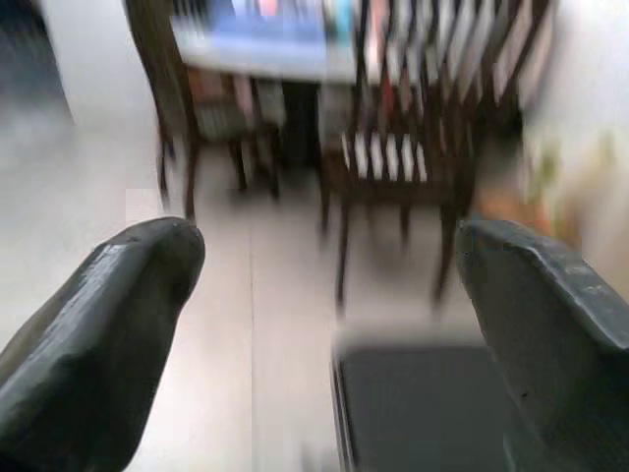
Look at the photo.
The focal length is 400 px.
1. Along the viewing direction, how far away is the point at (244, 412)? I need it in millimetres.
Somewhere near 882 mm.
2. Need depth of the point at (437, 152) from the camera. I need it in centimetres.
The point at (437, 152) sits about 102.0 cm away.
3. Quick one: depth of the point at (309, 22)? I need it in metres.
Roughly 1.255 m.
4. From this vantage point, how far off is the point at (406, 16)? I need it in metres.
Approximately 0.879 m.
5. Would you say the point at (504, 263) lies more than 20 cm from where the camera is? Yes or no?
no
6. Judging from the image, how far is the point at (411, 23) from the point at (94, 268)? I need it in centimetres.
Around 94.3 cm.
